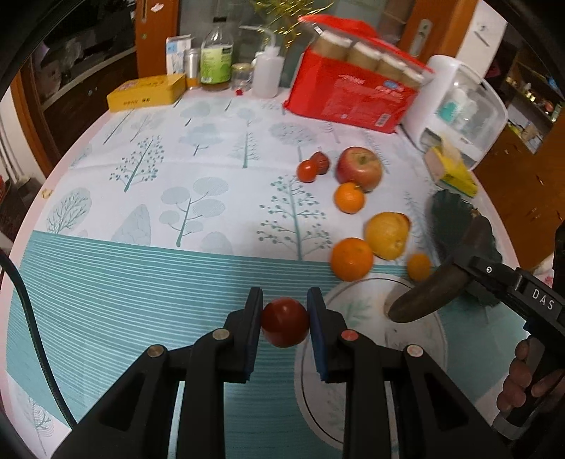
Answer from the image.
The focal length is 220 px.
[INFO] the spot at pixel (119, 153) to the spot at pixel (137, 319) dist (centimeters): 27
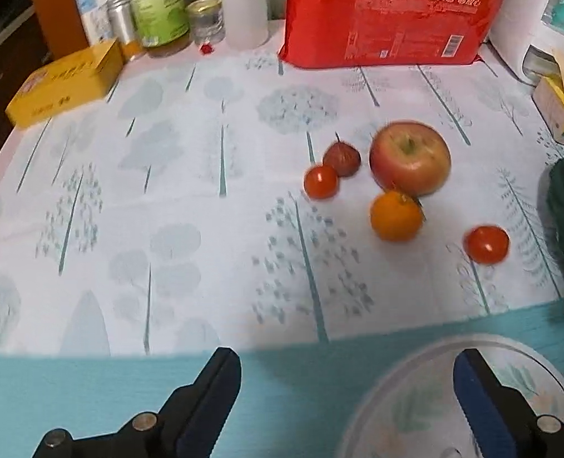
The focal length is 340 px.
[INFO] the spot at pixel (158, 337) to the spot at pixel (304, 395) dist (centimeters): 11
